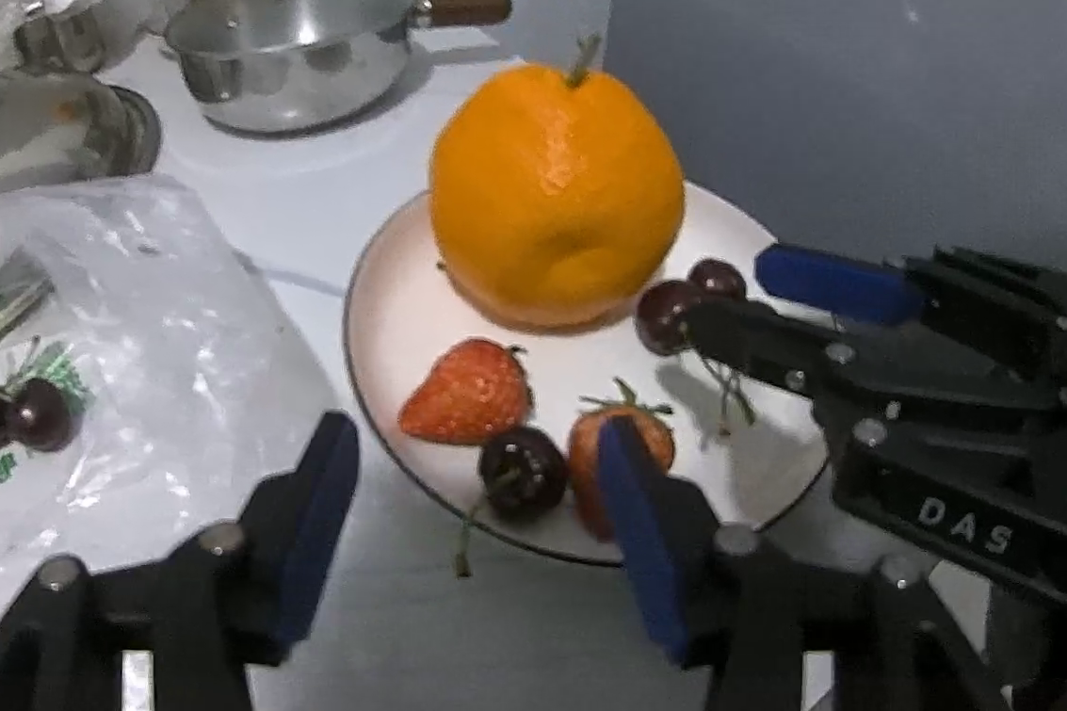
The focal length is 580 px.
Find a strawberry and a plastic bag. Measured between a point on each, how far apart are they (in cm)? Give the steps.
Strawberry: pixel (474, 392), depth ≈ 16.8 cm
Plastic bag: pixel (181, 366), depth ≈ 15.4 cm
Offset in the image plane ≈ 8.7 cm
Depth offset = 16.8 − 15.4 = 1.4 cm
Total distance = √(offset in the image plane² + depth offset²) = √(8.7² + 1.4²) = 8.8 cm
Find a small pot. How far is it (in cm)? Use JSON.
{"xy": [269, 56], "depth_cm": 28.2}
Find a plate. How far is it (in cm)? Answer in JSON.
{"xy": [406, 311], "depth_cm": 22.0}
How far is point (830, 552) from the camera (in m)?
0.164
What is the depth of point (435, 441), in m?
0.173
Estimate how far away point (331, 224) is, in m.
0.278
